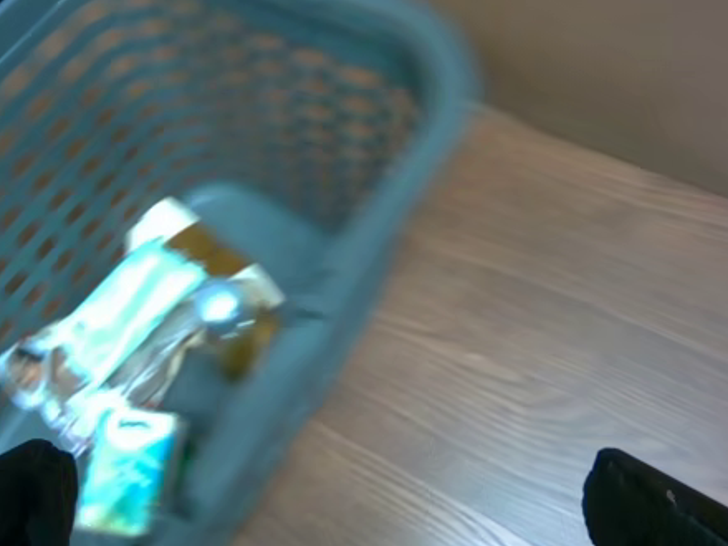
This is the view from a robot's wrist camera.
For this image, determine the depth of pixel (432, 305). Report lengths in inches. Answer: 20.3 inches
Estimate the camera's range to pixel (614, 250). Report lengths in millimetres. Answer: 531 millimetres
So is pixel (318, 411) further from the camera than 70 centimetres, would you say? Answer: no
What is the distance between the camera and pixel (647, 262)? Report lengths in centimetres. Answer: 52.5 centimetres
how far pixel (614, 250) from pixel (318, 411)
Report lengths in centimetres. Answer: 31.9 centimetres
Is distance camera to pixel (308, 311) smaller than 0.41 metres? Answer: yes
